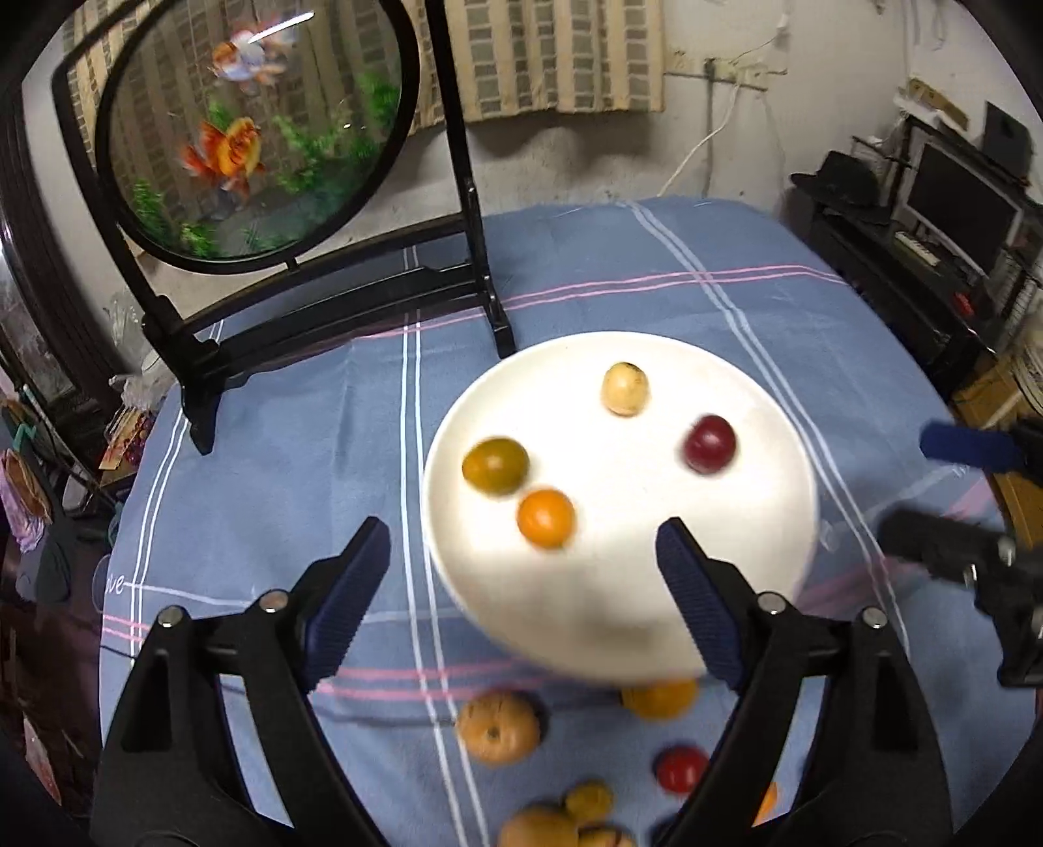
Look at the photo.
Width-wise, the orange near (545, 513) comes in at 3 centimeters.
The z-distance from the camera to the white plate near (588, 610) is 21 centimeters.
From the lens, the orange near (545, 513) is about 22 centimeters away.
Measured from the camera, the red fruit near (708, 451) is 24 centimeters away.
